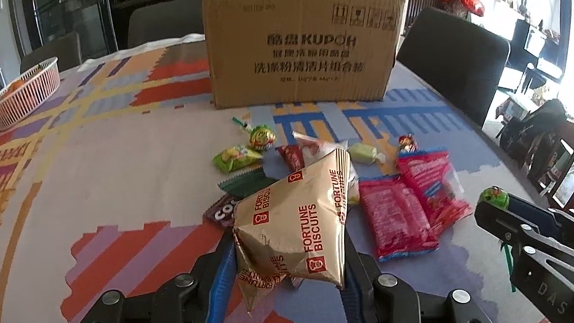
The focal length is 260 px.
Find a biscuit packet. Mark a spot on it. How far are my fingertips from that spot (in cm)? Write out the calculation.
Where the fingertips would meet: pixel (284, 234), depth ≈ 13.1 cm
Biscuit packet: pixel (289, 229), depth ≈ 9.9 cm
Ahead = object depth - fingertip depth = 9.9 - 13.1 = -3.2 cm
Right of the fingertips ≈ 0.2 cm
Down from the fingertips ≈ -1.1 cm
Total distance = sqrt(ahead^2 + right^2 + down^2) = sqrt((-3.2)^2 + 0.2^2 + (-1.1)^2) = 3.4 cm
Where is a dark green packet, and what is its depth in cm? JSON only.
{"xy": [245, 184], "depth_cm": 19.5}
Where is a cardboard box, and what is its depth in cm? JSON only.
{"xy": [282, 42], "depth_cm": 25.6}
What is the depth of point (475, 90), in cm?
54.9
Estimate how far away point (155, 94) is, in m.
0.351
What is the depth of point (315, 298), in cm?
15.0
